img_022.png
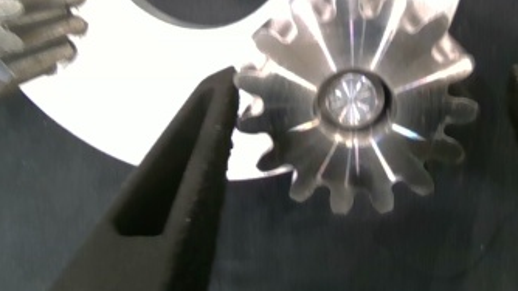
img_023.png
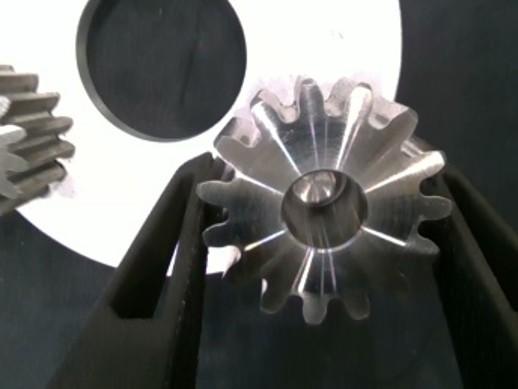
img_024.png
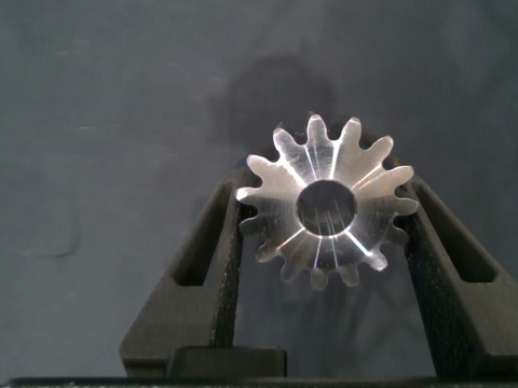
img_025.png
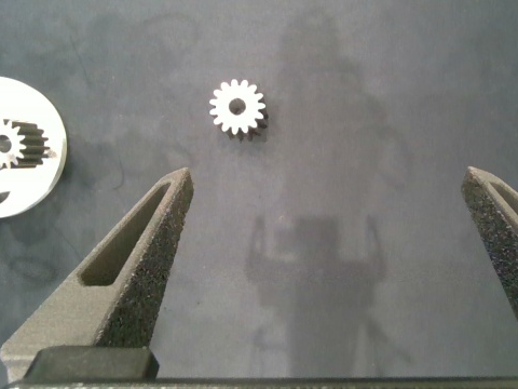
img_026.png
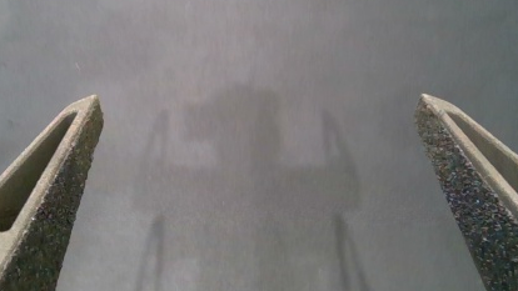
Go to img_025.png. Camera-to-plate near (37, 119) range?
36 cm
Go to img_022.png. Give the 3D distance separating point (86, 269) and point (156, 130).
7 cm
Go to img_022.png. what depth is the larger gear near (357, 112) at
10 cm
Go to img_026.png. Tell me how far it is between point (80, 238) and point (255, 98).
13 cm
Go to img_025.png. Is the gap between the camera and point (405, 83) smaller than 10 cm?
Nope
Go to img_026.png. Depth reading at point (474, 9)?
28 cm
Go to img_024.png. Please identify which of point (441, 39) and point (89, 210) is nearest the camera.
Point (441, 39)
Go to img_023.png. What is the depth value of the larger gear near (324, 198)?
10 cm
